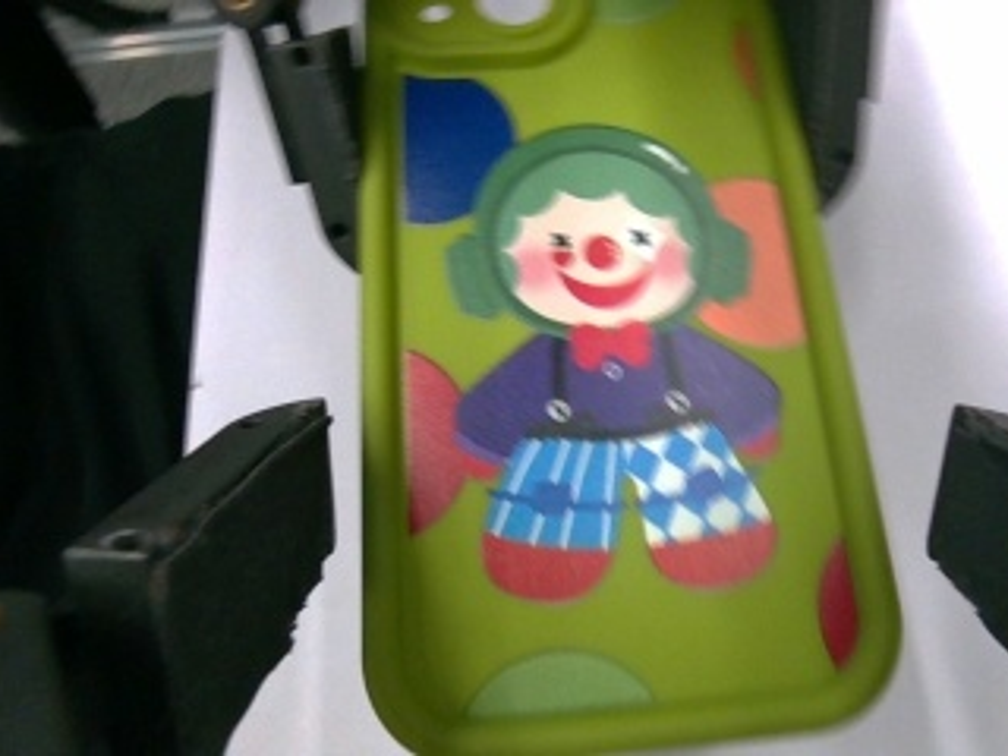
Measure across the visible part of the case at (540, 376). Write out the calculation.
Actual size ~ 7.2 cm
Endpoints: (364, 378), (849, 375)
Size in pixels = sqrt((849 - 364)**2 + (378 - 375)**2) = 485 px
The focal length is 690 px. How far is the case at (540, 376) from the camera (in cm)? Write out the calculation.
Distance from the camera = focal length * actual size / size in pixels = 690 * 7.2 / 485 = 10.2 cm
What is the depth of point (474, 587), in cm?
9.8
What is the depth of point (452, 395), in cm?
10.6
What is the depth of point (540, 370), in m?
0.107
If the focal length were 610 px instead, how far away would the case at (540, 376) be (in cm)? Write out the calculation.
Distance from the camera = focal length * actual size / size in pixels = 610 * 7.2 / 485 = 9.1 cm
